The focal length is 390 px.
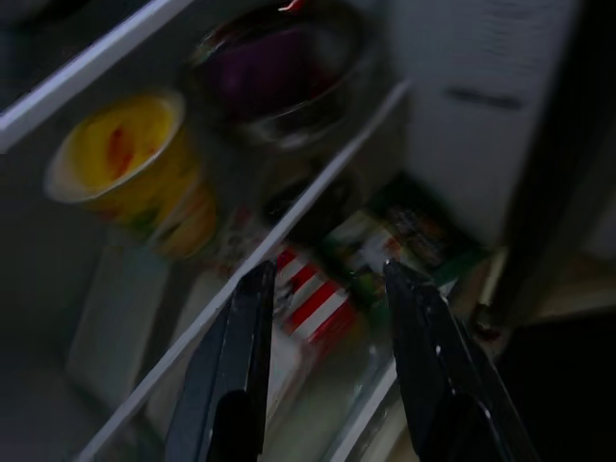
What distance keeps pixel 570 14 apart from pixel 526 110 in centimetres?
8.4

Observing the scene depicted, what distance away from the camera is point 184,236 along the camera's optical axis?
28.2 cm

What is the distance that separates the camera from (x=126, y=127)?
0.268 m

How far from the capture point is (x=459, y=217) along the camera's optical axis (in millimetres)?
503

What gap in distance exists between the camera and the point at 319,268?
47.6 cm

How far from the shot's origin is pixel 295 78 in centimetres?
30.0

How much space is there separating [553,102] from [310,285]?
11.67 inches

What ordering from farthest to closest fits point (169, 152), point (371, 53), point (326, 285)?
point (326, 285)
point (371, 53)
point (169, 152)

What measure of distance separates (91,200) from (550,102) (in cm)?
34.3

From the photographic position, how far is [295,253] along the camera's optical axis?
0.487 m

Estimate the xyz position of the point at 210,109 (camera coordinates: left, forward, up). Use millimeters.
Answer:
(74, 286, 88)

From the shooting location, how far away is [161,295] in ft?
1.475

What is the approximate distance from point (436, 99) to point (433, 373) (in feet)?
1.143

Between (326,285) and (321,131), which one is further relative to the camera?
(326,285)

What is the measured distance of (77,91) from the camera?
0.151m

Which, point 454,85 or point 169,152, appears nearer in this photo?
point 169,152

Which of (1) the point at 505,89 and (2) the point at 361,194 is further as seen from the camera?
(2) the point at 361,194

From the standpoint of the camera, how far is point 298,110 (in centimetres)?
28.6

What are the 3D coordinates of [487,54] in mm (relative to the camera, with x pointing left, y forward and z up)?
(-138, 304, 137)

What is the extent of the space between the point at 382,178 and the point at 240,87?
29.9cm

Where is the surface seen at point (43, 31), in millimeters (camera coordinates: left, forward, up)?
(123, 178, 91)

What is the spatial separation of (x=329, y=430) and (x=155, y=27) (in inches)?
17.72

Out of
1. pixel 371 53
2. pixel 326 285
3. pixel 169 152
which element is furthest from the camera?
pixel 326 285
